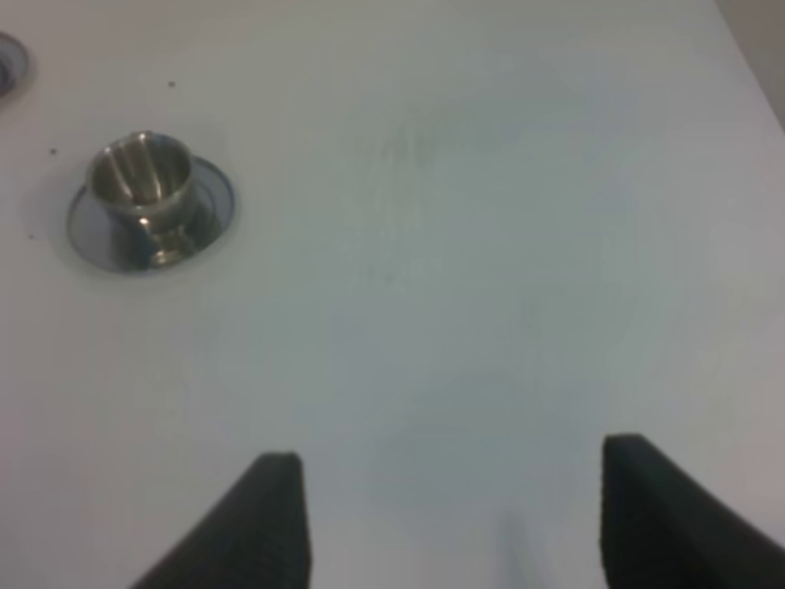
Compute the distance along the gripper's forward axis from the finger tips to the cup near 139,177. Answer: 33.4cm
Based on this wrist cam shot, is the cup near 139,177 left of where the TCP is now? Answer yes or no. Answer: yes
